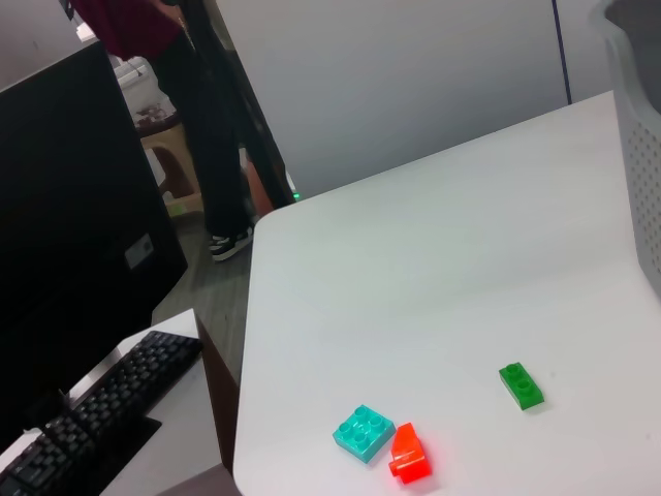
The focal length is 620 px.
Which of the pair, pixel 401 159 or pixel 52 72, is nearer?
pixel 52 72

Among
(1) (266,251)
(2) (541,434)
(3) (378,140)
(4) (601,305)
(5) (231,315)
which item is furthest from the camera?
(5) (231,315)

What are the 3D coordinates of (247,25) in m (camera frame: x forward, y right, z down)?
(0.746, -0.106, -0.268)

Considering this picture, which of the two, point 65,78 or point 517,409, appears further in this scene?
point 65,78

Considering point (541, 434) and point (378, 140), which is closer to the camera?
point (541, 434)

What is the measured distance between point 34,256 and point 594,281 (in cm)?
60.1

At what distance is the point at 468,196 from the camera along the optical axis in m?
0.632

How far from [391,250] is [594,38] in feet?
1.296

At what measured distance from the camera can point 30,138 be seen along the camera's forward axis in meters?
0.706

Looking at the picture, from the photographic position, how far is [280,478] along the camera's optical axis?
0.421 m

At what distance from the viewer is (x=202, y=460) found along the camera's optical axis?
2.469ft

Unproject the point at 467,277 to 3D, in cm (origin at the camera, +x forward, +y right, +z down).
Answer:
(52.6, 11.0, 2.1)

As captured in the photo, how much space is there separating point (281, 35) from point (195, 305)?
139.8 centimetres

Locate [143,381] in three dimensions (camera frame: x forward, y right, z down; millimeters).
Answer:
(876, -269, 181)

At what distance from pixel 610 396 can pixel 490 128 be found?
0.508 meters

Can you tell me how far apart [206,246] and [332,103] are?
5.313 ft

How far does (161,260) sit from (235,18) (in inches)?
14.01

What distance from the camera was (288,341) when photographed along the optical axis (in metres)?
0.539

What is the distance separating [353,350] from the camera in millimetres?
500

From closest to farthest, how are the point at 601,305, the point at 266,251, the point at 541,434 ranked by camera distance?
the point at 541,434 → the point at 601,305 → the point at 266,251

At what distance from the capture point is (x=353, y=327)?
524mm

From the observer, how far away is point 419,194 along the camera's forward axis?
2.203 ft

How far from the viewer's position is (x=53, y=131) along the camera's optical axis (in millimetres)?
728
